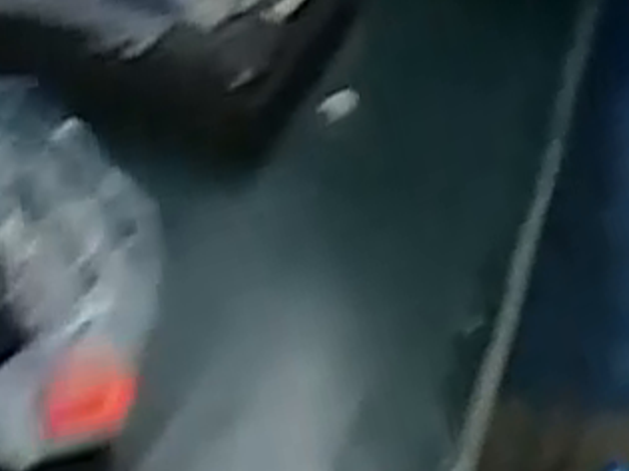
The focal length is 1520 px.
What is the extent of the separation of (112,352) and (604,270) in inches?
23.51

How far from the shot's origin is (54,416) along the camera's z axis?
0.419m

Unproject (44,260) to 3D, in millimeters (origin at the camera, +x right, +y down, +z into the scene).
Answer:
(-79, 7, 446)

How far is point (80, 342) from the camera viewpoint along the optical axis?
0.413m

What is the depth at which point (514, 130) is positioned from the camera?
0.689 metres

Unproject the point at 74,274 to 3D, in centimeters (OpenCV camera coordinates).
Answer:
(-7.0, 1.1, 44.4)

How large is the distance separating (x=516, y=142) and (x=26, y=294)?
1.014 ft

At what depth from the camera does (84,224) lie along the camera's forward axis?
1.501 feet

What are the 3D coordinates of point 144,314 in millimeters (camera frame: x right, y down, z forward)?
(-47, 22, 427)

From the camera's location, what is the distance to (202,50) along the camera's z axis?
59.8cm

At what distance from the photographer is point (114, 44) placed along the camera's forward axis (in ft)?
1.921

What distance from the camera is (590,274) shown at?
96.1 centimetres

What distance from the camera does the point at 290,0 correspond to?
2.082 feet

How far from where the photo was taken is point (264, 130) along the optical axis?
0.597 m

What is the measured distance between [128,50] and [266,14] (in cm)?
6.7
